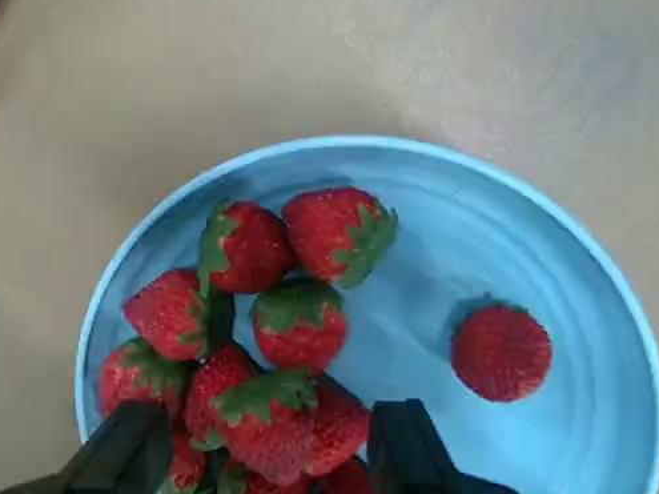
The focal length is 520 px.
What's the straight distance from the point at (73, 172) over to the blue plate located at (542, 262)?
A) 16.2 in
B) 10.5 in
C) 25.2 in
D) 6.7 in
Answer: D)
What's the straight distance from the point at (629, 68) over to the point at (254, 92)?
A) 4.8 in
B) 9.3 in
Answer: A)
What's the straight distance from the point at (324, 493) over to the point at (270, 209)?
A) 2.4 in
B) 4.1 in
C) 0.8 in
D) 1.4 in
Answer: B)
What's the straight distance from the point at (633, 167) over to the point at (594, 55)?
A) 1.5 in
B) 5.2 in
C) 2.3 in
D) 3.5 in
Answer: A)
Could you check if the blue plate located at (542, 262) is closer to the camera than 20 in?
A) Yes
B) No
Answer: A)
What's the distance to the point at (324, 493) from the camera position?
A) 7.3 in
B) 3.9 in
Answer: A)
Let me know whether the point at (270, 209) is farther from the camera than 2.9 in.
A) Yes
B) No
Answer: A)
Say the depth of the point at (629, 68).
A) 6.6 in
B) 3.1 in
Answer: A)
